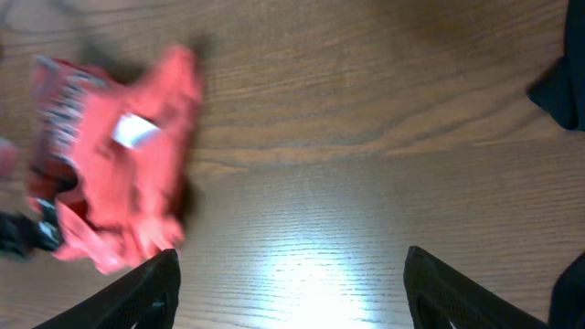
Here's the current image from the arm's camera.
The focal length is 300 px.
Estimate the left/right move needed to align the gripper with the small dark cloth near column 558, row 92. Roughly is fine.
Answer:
right 21 cm
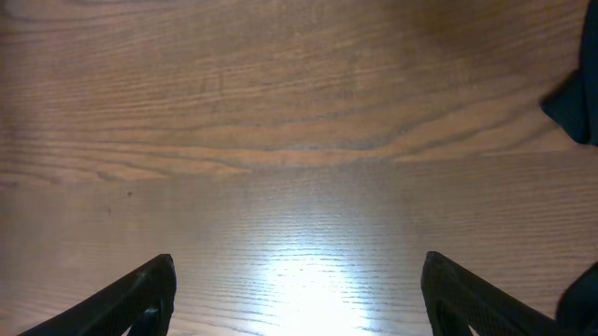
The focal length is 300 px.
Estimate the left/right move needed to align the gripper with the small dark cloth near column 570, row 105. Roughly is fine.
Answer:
right 22 cm
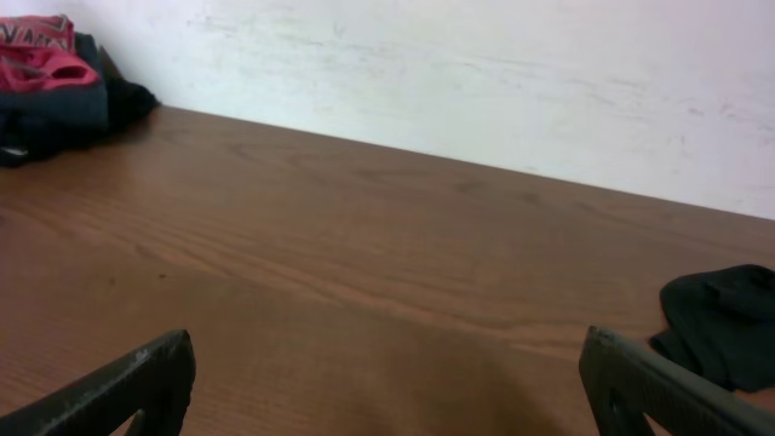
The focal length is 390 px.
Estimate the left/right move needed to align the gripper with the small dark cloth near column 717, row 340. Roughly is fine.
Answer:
right 28 cm
